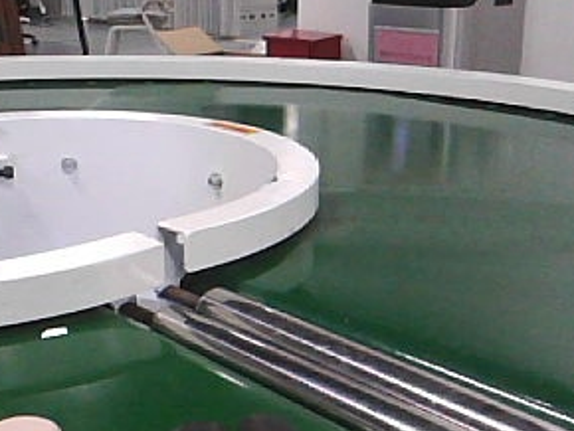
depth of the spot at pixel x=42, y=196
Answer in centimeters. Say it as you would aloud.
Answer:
one hundred fifteen centimetres
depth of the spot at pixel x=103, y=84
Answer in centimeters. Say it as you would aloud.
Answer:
one hundred sixty-six centimetres
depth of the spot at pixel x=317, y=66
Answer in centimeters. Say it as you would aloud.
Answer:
one hundred sixty centimetres
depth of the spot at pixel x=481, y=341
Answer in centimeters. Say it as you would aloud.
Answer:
sixty-three centimetres
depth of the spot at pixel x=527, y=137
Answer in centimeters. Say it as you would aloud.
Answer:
one hundred twenty-one centimetres
